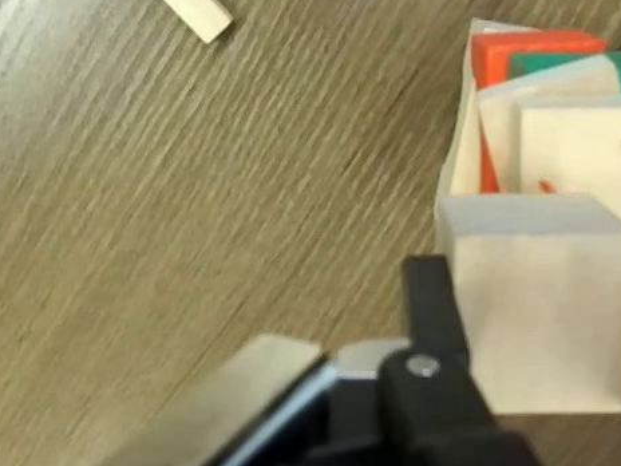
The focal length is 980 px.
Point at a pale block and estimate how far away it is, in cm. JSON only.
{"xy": [541, 251], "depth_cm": 16.0}
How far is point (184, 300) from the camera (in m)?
0.322
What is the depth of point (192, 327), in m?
0.325
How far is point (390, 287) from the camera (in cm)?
32.2
